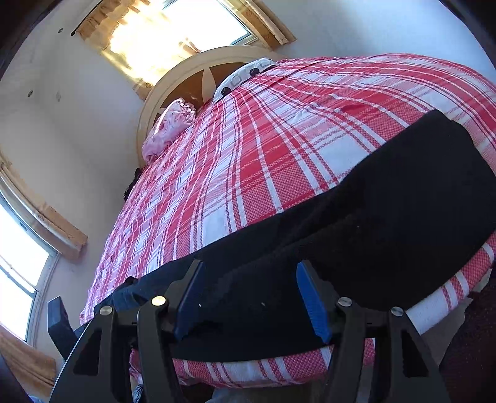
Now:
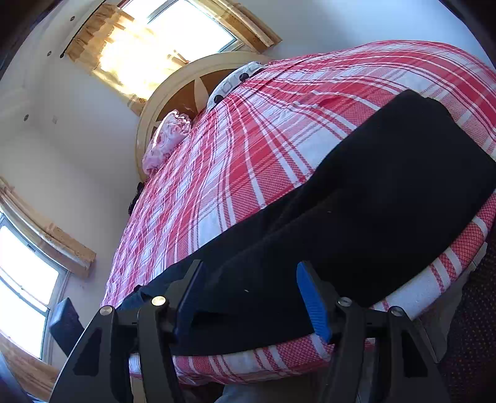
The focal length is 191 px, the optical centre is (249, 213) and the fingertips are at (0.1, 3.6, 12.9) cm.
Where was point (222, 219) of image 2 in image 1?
[230, 219]
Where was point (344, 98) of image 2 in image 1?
[368, 107]
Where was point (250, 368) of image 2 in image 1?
[251, 377]
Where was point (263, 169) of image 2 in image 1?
[280, 169]
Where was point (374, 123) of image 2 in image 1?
[403, 140]
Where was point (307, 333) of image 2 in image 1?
[317, 347]
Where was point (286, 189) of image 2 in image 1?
[306, 195]
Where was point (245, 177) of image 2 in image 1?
[259, 176]
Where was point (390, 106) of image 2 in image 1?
[419, 125]
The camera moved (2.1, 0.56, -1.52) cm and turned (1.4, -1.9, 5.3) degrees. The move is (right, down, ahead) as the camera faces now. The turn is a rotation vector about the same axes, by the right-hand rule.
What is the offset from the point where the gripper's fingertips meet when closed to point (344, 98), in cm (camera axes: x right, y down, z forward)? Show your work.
In image 1: (368, 107)
Lens distortion: too large to triangulate
Estimated depth ≈ 19.3 cm
Right of the camera ≈ 12.3 cm
Down from the camera ≈ -15.0 cm
Offset = (right, down, depth) − fingertips = (12.3, -15.0, 19.3) − (0.1, 3.6, 12.9) = (12.2, -18.6, 6.4) cm
Would closing now pinch that exact spot? no
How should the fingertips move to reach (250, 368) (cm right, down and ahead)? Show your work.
In image 1: (251, 377)
Lens distortion: too large to triangulate
Estimated depth ≈ 14.6 cm
Right of the camera ≈ 0.0 cm
Down from the camera ≈ 15.7 cm
Offset = (right, down, depth) − fingertips = (0.0, 15.7, 14.6) − (0.1, 3.6, 12.9) = (-0.1, 12.1, 1.7) cm
Would closing now pinch that exact spot? no
